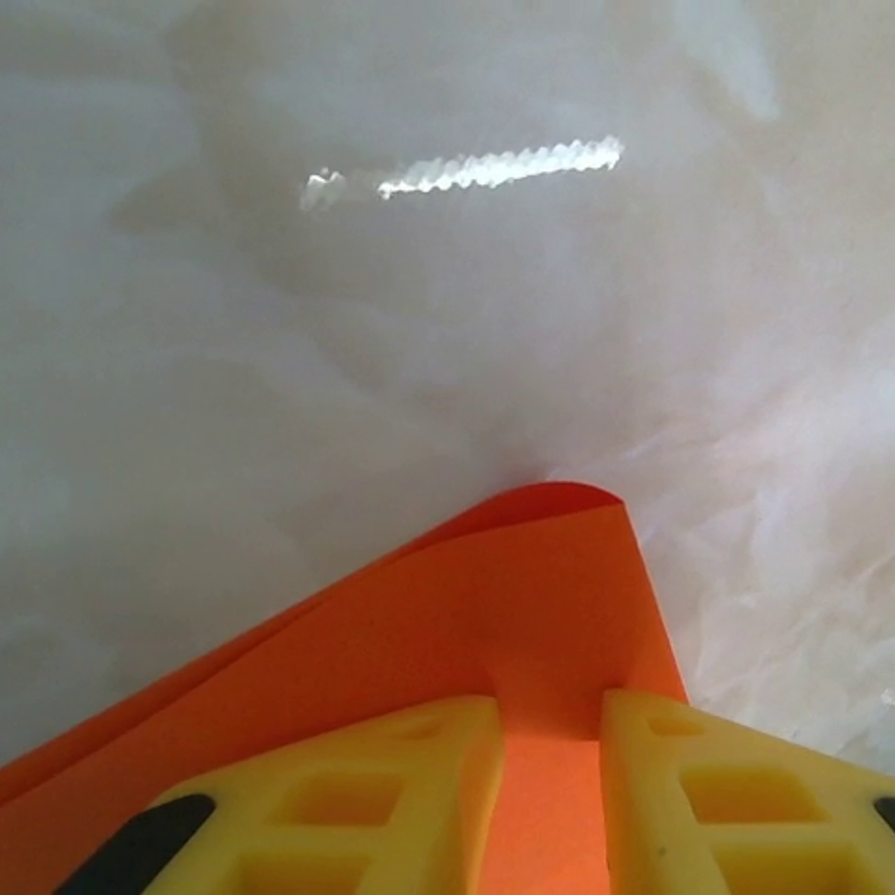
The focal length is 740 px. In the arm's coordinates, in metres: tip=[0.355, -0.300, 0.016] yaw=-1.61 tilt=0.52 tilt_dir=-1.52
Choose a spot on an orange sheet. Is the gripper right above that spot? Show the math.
Orange sheet: at (521, 601)
Where the gripper would land: (542, 721)
Offset right in the picture ≈ -0.004 m
Offset up in the picture ≈ 0.019 m
Picture right, in the arm's axes = (cos(yaw), sin(yaw)) = (cos(-1.61), sin(-1.61)) = (-0.039, -0.999)
Picture up, in the arm's axes = (-sin(yaw), cos(yaw)) = (0.999, -0.039)
Move = offset right * picture right + offset up * picture up = -0.004 * (-0.039, -0.999) + 0.019 * (0.999, -0.039) = (0.019, 0.003) m
New position = tip + move = (0.355, -0.300) + (0.019, 0.003) = (0.374, -0.297) m
Distance to move = sqrt(0.019^2 + 0.003^2) = 0.019 m
Lined up (within 0.02 m)? 0.019 < 0.02, so yes
